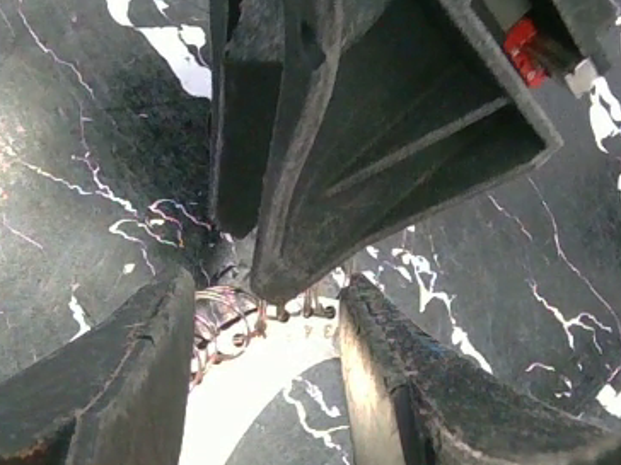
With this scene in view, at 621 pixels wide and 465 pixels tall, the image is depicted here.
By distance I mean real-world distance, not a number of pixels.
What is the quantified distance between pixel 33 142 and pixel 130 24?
0.05 m

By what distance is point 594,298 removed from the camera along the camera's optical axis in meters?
0.29

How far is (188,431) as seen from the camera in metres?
0.20

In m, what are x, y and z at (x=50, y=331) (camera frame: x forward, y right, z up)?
(0.190, -0.068, -0.026)

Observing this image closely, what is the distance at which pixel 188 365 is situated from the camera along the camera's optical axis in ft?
0.46

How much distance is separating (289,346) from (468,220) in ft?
0.27

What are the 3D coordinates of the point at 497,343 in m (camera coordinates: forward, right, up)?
(0.262, 0.065, -0.038)

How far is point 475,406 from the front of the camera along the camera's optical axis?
8.0 centimetres

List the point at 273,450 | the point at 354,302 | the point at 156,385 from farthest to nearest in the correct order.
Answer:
the point at 273,450 → the point at 354,302 → the point at 156,385

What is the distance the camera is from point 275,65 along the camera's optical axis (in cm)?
17.5

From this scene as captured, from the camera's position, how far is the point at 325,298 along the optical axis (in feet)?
0.76

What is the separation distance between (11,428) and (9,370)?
12.5 cm

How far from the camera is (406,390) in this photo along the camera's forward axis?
85mm

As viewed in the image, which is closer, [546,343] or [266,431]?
[266,431]

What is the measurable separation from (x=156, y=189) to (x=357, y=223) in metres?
0.06

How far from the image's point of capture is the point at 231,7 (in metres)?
0.16

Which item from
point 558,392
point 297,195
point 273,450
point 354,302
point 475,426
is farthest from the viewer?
point 558,392

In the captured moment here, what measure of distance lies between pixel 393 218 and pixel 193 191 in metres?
0.07

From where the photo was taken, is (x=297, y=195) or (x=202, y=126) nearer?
(x=297, y=195)

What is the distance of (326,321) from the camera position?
0.23 meters

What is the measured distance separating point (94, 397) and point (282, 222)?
0.298 ft

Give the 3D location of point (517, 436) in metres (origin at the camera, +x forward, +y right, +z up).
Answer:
(0.067, 0.018, -0.018)

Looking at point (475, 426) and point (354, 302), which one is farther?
point (354, 302)
